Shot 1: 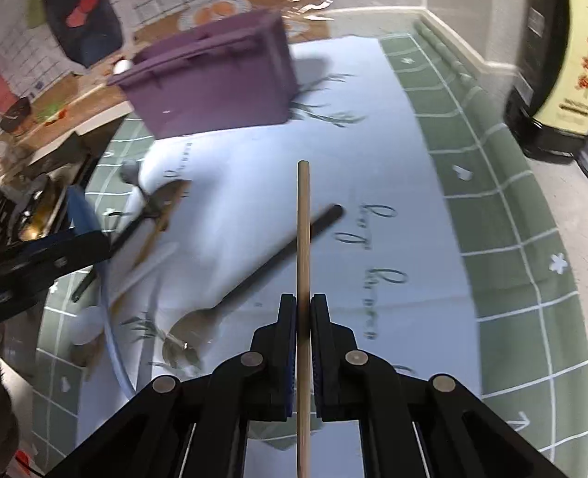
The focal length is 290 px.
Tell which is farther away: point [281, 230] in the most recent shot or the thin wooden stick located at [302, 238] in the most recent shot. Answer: point [281, 230] in the most recent shot
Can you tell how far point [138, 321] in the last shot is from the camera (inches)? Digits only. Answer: 7.6
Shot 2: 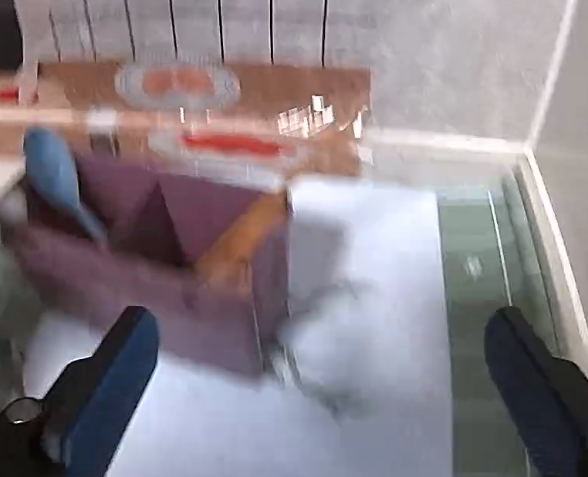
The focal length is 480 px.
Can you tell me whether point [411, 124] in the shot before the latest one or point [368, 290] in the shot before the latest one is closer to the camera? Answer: point [368, 290] in the shot before the latest one
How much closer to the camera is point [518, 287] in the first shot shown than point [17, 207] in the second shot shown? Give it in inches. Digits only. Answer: 4.9
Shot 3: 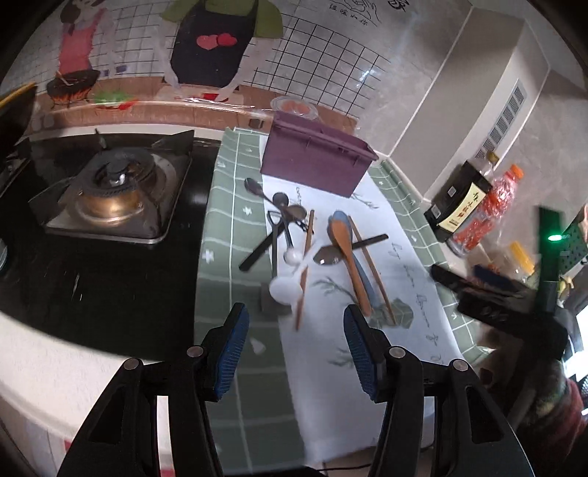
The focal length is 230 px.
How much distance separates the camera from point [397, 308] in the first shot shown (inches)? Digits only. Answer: 6.2
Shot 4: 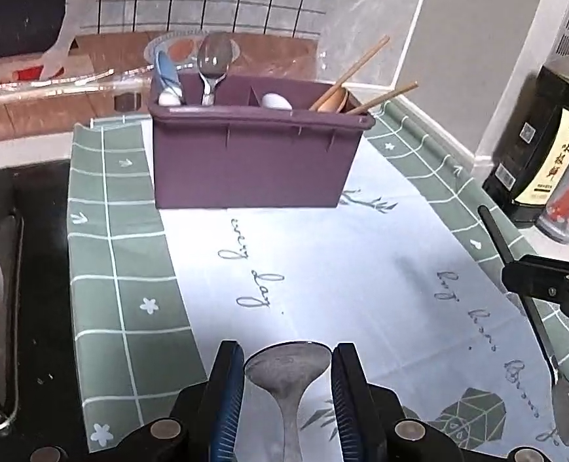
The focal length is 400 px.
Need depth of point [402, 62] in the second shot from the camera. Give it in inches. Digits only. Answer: 13.5
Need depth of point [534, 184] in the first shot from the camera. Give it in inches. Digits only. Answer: 5.9
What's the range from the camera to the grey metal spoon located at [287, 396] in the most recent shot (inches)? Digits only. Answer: 5.0
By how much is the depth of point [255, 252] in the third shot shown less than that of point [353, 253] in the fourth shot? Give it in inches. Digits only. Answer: 3.8
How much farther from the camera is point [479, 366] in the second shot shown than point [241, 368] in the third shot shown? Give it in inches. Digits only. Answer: 4.9
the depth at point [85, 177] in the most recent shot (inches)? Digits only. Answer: 14.2
